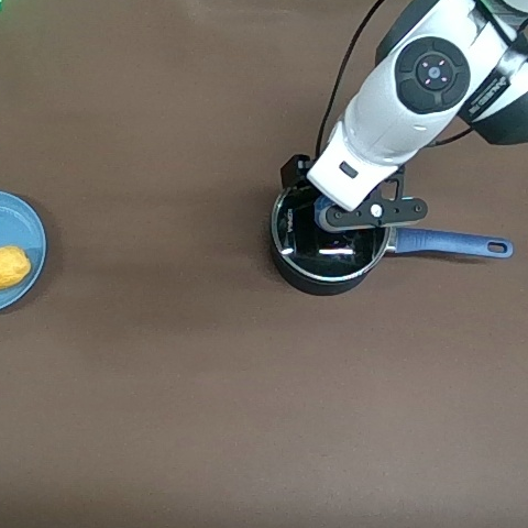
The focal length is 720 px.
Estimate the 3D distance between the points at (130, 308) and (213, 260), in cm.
14.7
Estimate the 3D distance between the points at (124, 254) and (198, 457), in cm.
32.5
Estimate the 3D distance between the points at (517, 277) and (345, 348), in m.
0.29
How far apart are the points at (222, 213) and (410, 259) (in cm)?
30.1
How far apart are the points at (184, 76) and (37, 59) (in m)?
0.25
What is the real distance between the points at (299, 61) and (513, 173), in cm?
39.7
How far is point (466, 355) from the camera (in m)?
1.06
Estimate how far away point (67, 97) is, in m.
1.20
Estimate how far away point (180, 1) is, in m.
1.25
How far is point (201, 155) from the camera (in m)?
1.17
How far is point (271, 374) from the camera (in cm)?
105.1
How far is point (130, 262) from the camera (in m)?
1.11
